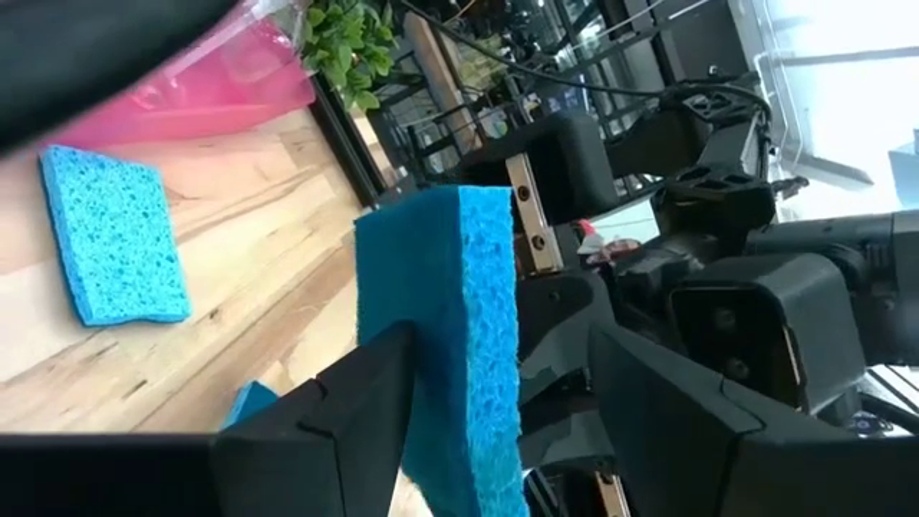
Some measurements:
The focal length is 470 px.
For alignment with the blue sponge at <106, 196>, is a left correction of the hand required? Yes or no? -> yes
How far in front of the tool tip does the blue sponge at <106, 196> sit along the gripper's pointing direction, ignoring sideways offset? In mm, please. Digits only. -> 169
